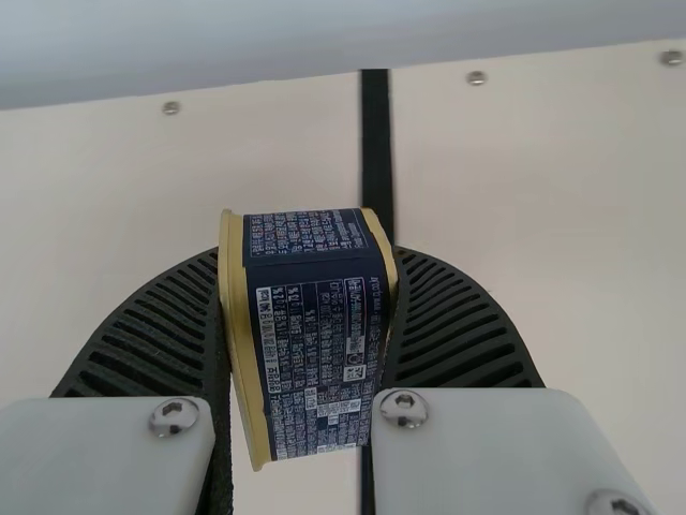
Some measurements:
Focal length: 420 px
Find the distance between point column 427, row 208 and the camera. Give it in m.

0.292 metres.

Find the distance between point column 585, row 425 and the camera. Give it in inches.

Roughly 2.4 inches.

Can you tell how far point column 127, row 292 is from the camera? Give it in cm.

Depth: 30.5 centimetres.

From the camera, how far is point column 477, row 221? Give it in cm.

It's about 28.4 centimetres away.

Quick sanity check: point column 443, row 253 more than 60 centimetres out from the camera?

no

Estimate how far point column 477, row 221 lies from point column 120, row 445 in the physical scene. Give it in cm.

Straight line: 26.2 centimetres.

